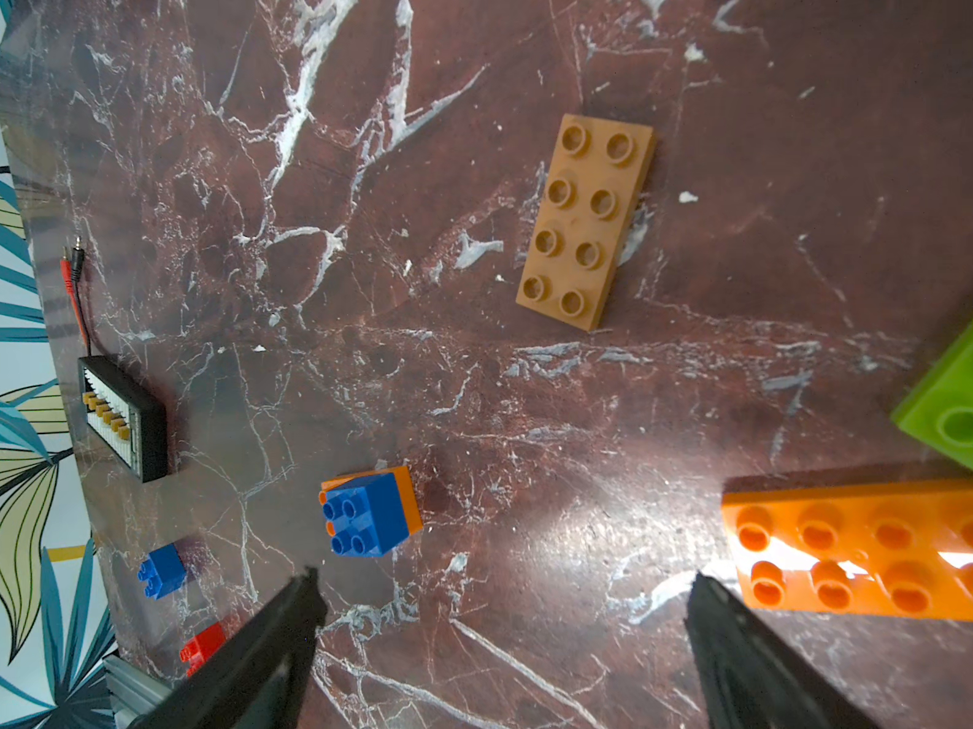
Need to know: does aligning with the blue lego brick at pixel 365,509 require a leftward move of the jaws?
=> Yes.
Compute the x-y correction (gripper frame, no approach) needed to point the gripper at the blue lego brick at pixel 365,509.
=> 6.5 cm left, 5.8 cm down.
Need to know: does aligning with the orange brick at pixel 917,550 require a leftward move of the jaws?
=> No.
